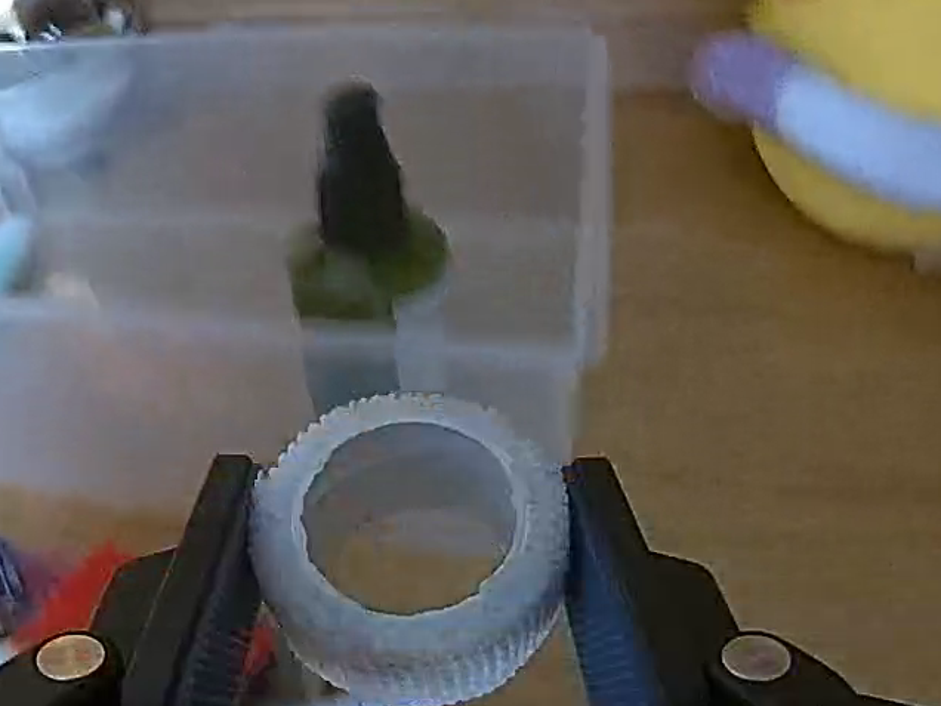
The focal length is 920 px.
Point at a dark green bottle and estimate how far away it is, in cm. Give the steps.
Location: (375, 256)
Endpoints: (290, 256), (440, 229)
Apparent size = √((440 − 290)² + (256 − 229)²) = 152 px
Actual size ≈ 3.9 cm
Depth = focal length × actual size ÷ apparent size = 920 × 3.9 ÷ 152 = 23.6 cm
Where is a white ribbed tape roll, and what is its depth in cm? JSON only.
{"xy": [375, 456], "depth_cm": 11.7}
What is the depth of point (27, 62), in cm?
33.8
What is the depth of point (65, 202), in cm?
36.9
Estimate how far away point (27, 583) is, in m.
0.206
